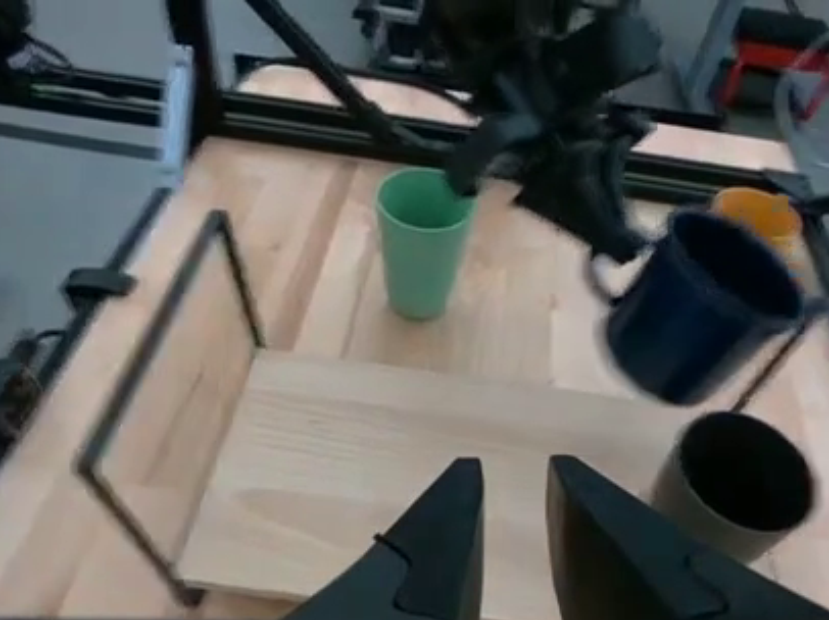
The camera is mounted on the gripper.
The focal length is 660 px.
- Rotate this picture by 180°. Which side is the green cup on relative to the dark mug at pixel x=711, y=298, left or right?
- Right.
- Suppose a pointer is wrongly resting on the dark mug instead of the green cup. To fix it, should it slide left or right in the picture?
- Left.
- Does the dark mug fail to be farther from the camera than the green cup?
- Yes.
